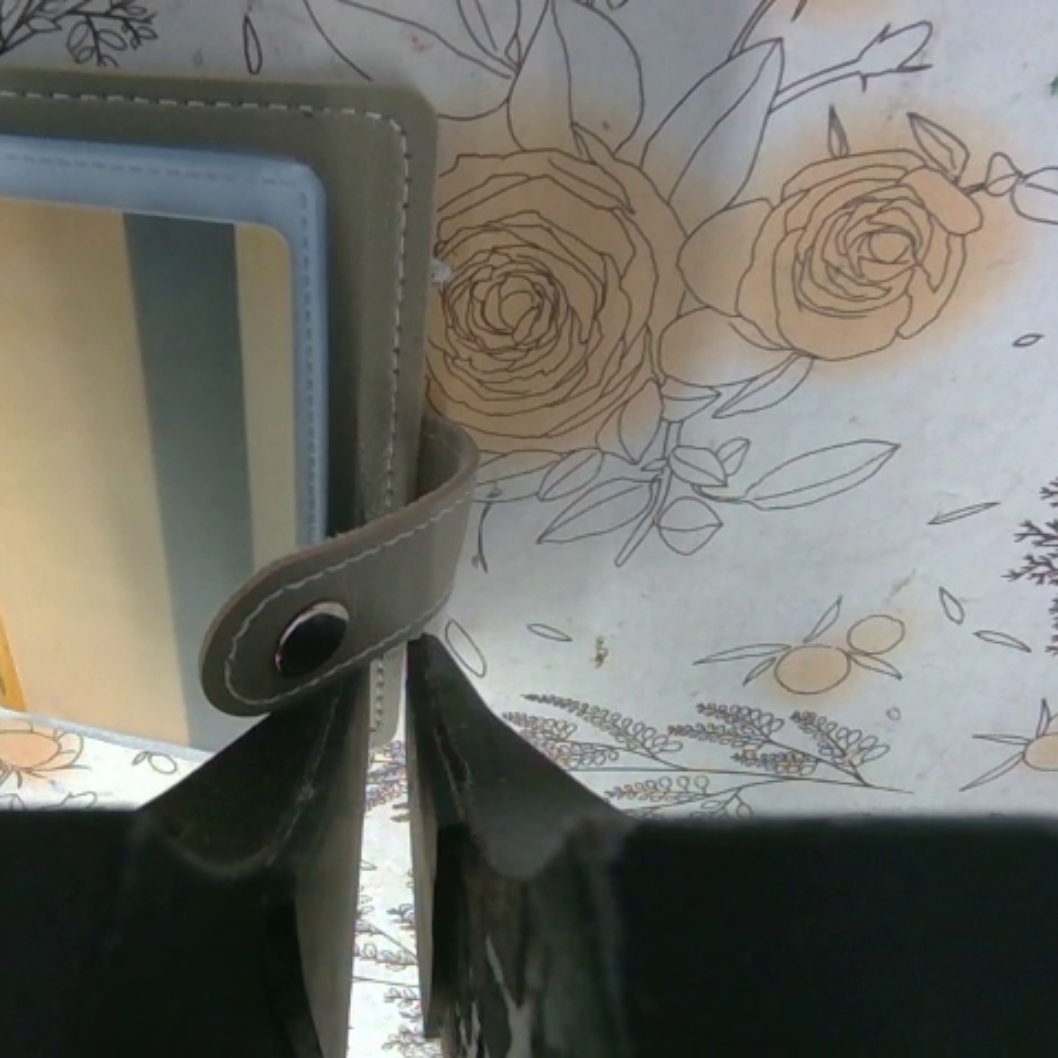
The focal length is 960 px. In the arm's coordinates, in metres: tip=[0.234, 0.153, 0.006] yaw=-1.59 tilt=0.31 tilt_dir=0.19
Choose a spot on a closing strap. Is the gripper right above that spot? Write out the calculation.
Closing strap: at (338, 600)
Going straight down, the gripper lands at: (387, 636)
Offset right in the image ≈ -0.003 m
Offset up in the image ≈ 0.032 m
Image right, in the arm's axes = (cos(yaw), sin(yaw)) = (cos(-1.59), sin(-1.59)) = (-0.019, -1.000)
Image up, in the arm's axes = (-sin(yaw), cos(yaw)) = (1.000, -0.019)
Move = offset right × image right + offset up × image up = -0.003 × (-0.019, -1.000) + 0.032 × (1.000, -0.019) = (0.032, 0.002) m
New position = tip + move = (0.234, 0.153) + (0.032, 0.002) = (0.266, 0.155) m
Length of the move = √(0.032² + 0.002²) = 0.032 m
Lined up (within 0.02 m)? 0.032 ≥ 0.02, so no
